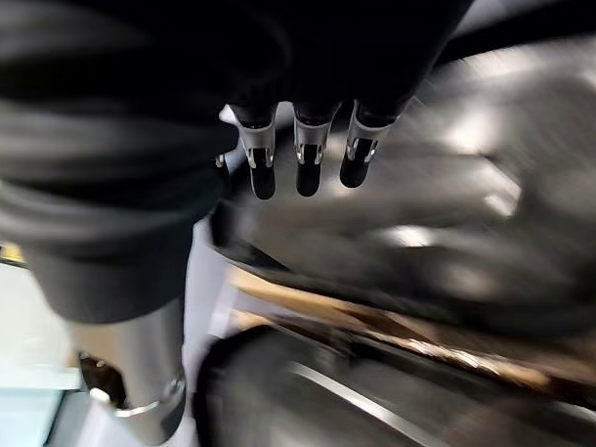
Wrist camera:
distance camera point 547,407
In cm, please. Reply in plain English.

From the lens, point 547,407 is about 11.8 cm away.

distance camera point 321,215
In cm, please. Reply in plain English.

In camera coordinates, point 321,215 has a depth of 18.3 cm.

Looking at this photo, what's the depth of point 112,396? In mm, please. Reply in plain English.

Point 112,396 lies at roughly 72 mm from the camera.

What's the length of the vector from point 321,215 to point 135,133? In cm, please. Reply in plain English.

The distance separating point 321,215 and point 135,133 is roughly 14.1 cm.

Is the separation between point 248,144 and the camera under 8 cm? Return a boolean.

False

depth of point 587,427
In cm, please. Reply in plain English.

Point 587,427 lies at roughly 10.8 cm from the camera.

